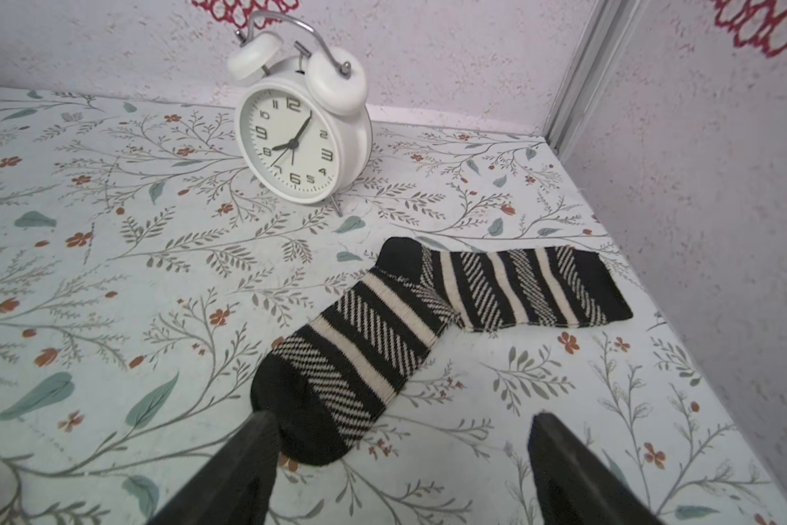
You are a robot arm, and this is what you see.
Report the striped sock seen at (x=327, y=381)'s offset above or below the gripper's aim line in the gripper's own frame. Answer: The TCP, moving up or down in the end effector's frame to center on the striped sock seen at (x=327, y=381), needs to go 81 mm down.
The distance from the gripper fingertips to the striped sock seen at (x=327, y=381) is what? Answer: From the fingertips, the distance to the striped sock seen at (x=327, y=381) comes to 131 mm.
